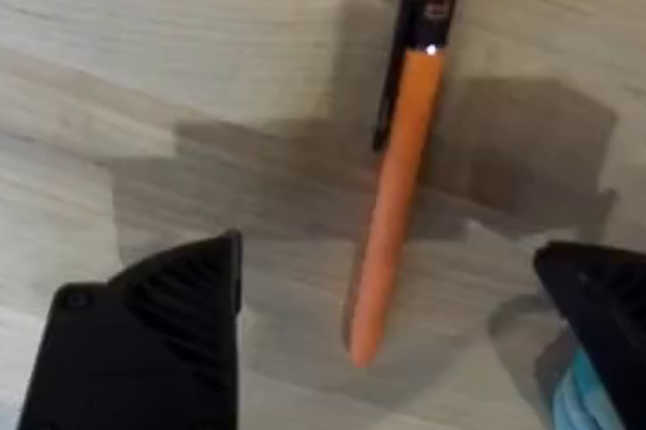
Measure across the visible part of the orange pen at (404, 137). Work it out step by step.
Actual size ≈ 1.4 cm
Edges: (377, 132), (425, 142)
Size in pixels = sqrt((425 - 377)^2 + (142 - 132)^2) = 49 px
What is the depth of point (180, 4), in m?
0.179
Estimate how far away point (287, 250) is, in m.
0.215
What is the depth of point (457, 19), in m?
0.179
